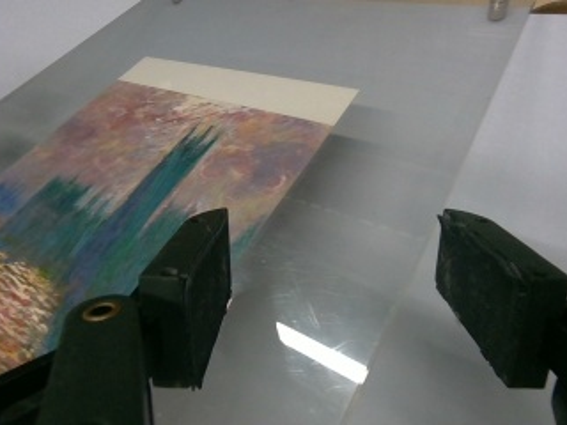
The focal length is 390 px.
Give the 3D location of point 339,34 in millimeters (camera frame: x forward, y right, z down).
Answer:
(213, 31, -99)

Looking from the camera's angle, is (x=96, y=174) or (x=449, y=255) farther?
(x=96, y=174)

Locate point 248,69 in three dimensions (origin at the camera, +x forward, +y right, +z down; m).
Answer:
(0.223, -0.020, -0.082)

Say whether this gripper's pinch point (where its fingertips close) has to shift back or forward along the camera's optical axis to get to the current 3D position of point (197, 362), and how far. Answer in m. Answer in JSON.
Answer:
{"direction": "back", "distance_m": 0.039}

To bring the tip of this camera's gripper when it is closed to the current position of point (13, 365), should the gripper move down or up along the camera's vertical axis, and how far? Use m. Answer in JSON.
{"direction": "down", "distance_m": 0.037}

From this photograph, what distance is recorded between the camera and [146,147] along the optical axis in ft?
0.528

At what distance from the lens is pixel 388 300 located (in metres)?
0.136

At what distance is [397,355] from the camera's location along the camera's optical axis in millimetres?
126

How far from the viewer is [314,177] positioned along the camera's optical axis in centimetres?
17.1

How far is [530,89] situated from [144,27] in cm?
26.0

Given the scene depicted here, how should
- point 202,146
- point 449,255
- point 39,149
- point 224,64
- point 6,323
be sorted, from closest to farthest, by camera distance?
point 449,255 < point 6,323 < point 202,146 < point 39,149 < point 224,64

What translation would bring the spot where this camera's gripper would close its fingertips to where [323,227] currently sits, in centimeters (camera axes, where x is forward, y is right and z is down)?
(4.6, 0.2, 0.0)

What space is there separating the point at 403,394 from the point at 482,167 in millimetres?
89

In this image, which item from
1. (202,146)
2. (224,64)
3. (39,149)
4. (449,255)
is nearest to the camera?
(449,255)

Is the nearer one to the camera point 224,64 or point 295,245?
point 295,245

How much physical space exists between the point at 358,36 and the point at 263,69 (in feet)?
0.183

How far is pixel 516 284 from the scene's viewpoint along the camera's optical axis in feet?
0.214

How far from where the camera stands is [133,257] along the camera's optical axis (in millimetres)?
124

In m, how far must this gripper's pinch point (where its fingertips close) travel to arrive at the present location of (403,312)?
0.045

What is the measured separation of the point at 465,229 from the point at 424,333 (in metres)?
0.058

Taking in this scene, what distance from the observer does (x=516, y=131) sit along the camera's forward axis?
0.148 m

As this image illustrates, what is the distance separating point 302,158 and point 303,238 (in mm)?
39

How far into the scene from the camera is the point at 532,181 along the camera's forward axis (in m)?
0.137

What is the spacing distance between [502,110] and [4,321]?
0.195m

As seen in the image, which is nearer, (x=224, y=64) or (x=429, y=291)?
(x=429, y=291)

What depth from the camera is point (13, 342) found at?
4.59 inches

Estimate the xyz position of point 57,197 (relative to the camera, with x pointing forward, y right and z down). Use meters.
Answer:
(0.155, -0.088, -0.006)
